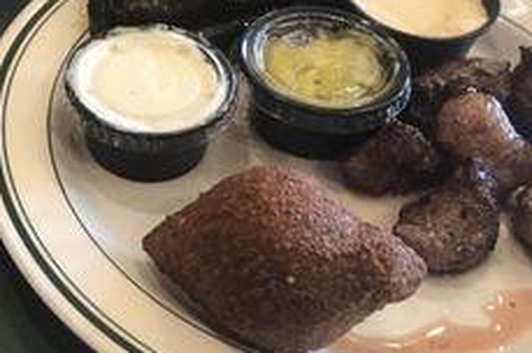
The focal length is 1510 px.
How far from the camera would you say the black plastic ramekin seen at x=310, y=117 is in cm?
58.5 cm

Is the black plastic ramekin seen at x=310, y=117 more than 8 cm in width? Write 1 for yes and 0 for no.
0

